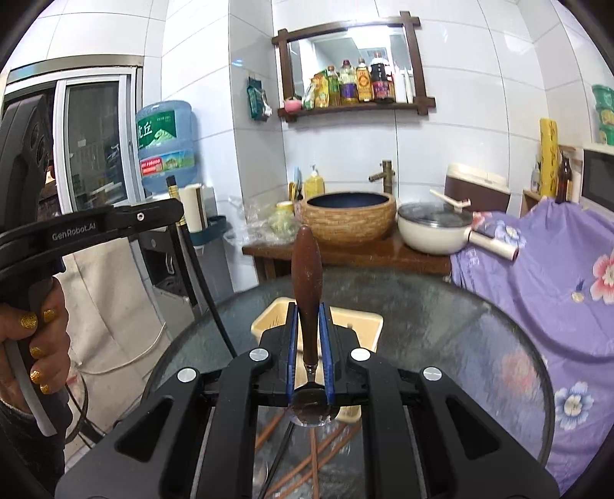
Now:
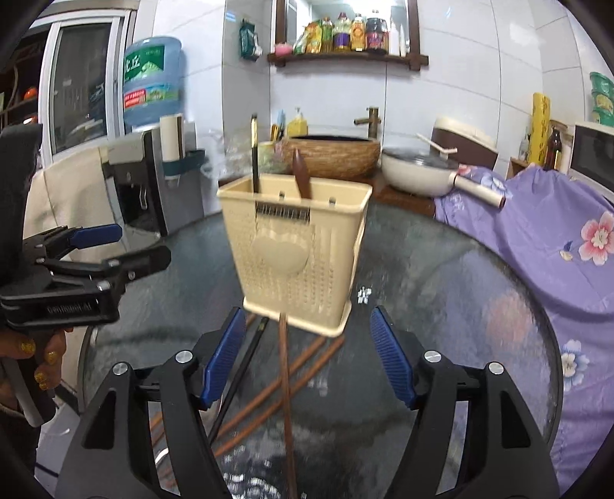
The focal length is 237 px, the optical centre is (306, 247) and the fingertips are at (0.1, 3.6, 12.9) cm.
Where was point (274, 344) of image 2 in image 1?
[306, 432]
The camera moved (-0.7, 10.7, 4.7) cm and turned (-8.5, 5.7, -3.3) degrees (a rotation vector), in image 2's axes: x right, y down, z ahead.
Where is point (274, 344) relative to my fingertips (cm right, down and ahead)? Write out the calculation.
Match in image 1: (306, 432)
Lens distortion: too large to triangulate
Depth by eye ≈ 24.8 cm
Right of the camera ≈ -3.6 cm
Down from the camera ≈ 10.9 cm
From the fingertips = (right, down, depth) - fingertips = (-3.6, 10.9, 24.8) - (0.1, 3.6, 12.9) = (-3.7, 7.3, 11.9) cm
If I closed now, would that point be between the fingertips? no
